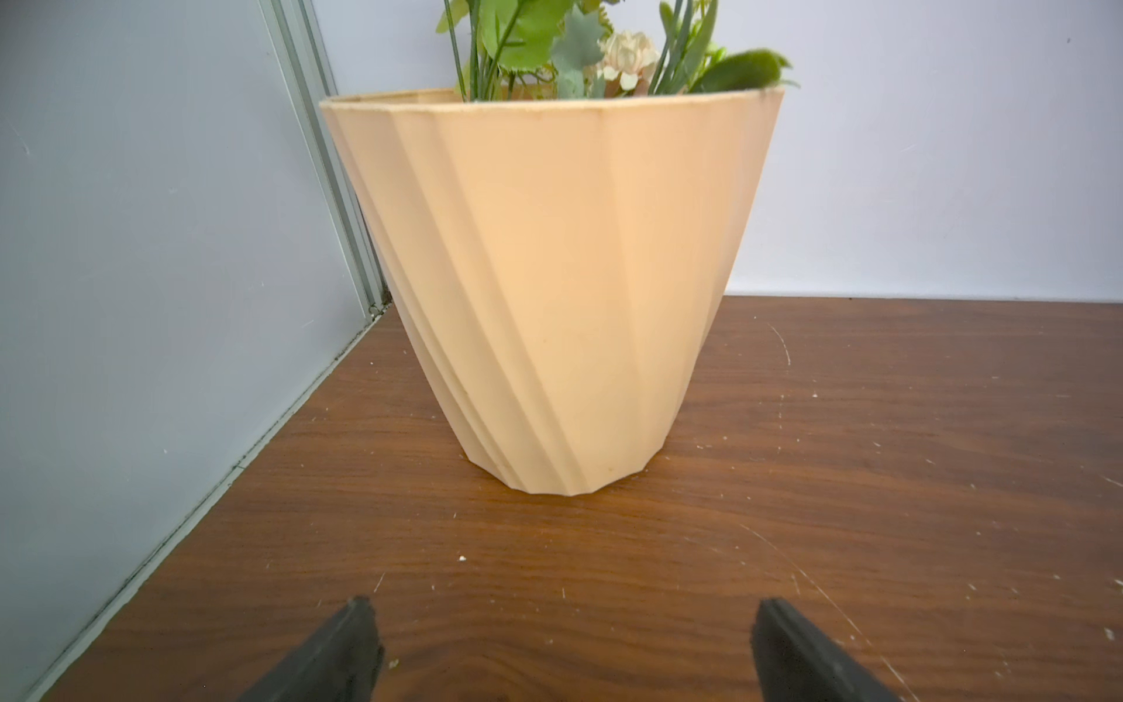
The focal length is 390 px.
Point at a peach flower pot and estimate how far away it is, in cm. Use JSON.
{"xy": [546, 291], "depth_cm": 14.7}
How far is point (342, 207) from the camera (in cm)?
43.0
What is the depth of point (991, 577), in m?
0.188
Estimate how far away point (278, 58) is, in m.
0.355
